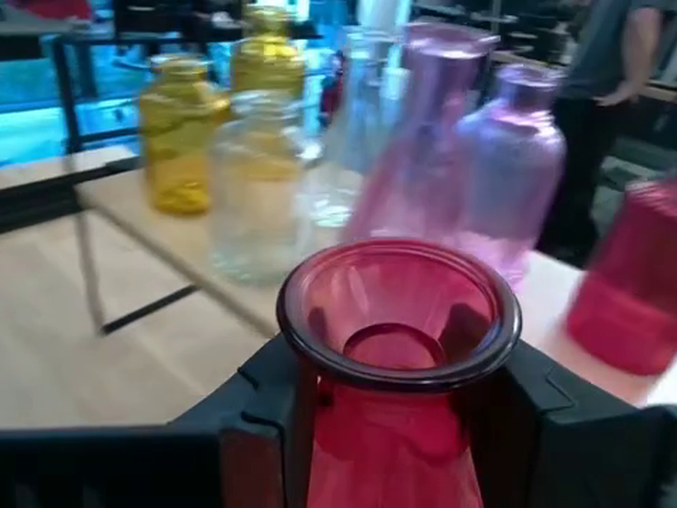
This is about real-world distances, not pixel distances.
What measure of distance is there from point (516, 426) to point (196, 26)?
2564mm

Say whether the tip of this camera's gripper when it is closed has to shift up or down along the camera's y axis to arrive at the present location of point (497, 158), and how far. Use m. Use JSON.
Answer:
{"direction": "up", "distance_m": 0.068}

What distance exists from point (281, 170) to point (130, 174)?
0.601ft

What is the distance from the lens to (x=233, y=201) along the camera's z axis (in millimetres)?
242

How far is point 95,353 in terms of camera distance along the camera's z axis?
392 millimetres

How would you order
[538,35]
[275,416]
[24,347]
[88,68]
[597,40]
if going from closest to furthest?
[275,416], [24,347], [597,40], [538,35], [88,68]

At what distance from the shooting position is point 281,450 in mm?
63

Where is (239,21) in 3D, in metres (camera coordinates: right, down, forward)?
(-0.559, -1.305, 2.555)

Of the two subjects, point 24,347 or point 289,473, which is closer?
point 289,473

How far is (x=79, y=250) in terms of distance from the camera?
51.6cm

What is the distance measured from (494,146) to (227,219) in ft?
0.478

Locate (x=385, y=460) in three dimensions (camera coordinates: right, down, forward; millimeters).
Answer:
(9, 39, 85)

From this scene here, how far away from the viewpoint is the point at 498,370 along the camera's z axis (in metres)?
0.075

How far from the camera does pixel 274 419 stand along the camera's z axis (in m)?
0.061

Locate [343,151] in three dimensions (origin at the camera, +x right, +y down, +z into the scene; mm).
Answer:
(4, -73, 328)

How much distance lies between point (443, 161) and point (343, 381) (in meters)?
0.132

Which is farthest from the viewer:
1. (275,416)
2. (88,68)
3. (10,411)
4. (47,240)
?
(88,68)

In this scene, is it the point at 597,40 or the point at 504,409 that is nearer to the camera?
the point at 504,409

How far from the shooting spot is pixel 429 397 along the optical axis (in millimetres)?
71

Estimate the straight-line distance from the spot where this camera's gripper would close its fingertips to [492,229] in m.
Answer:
0.165

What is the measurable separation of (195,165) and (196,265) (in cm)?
7.3

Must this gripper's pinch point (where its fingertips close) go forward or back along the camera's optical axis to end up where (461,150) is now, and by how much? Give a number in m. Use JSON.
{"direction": "forward", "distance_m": 0.078}

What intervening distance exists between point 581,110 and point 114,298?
179.3cm

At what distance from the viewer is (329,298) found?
98 mm

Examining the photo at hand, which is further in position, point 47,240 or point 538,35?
point 538,35

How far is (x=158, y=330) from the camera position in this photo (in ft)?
1.392

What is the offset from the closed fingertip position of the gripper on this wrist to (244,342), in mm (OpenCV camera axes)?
(-99, 64, 319)
